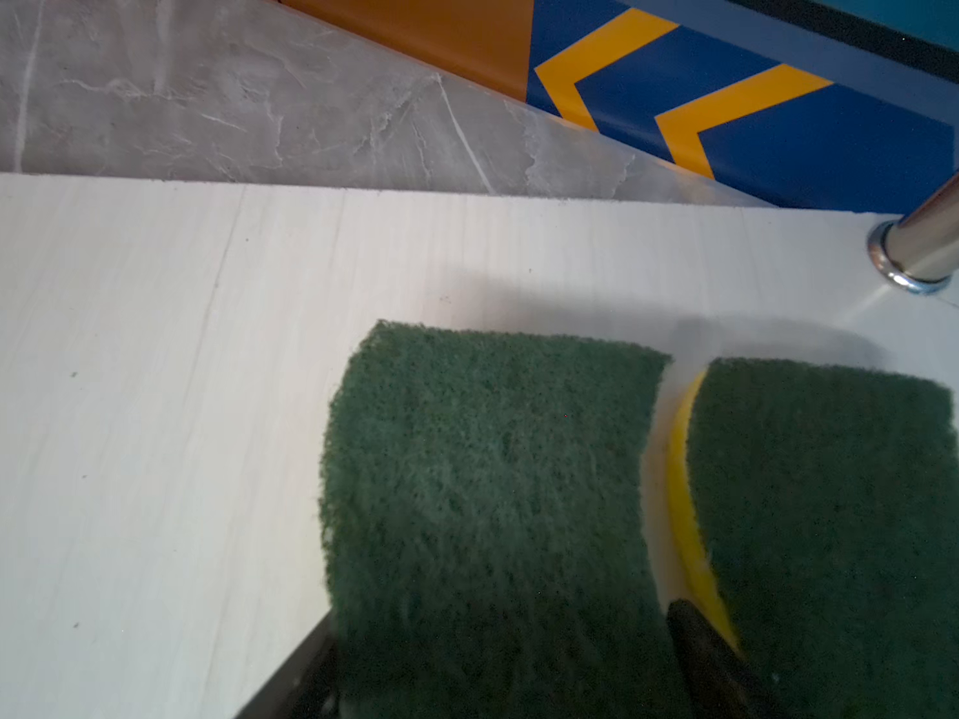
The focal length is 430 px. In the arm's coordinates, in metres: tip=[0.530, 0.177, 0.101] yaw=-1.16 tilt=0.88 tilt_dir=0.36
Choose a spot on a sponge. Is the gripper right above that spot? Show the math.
Sponge: at (854, 576)
Going straight down, the gripper lands at: (518, 620)
Gap right in the image ≈ 0.073 m
Gap up in the image ≈ 0.011 m
Image right, in the arm's axes = (cos(yaw), sin(yaw)) = (cos(-1.16), sin(-1.16)) = (0.399, -0.917)
Image up, in the arm's axes = (-sin(yaw), cos(yaw)) = (0.917, 0.399)
Move = gap right × image right + gap up × image up = 0.073 × (0.399, -0.917) + 0.011 × (0.917, 0.399) = (0.039, -0.063) m
Target = tip + move = (0.530, 0.177) + (0.039, -0.063) = (0.569, 0.114) m
Distance to move = √(0.039² + (-0.063)²) = 0.074 m
Lined up (within 0.02 m)? 0.074 ≥ 0.02, so no
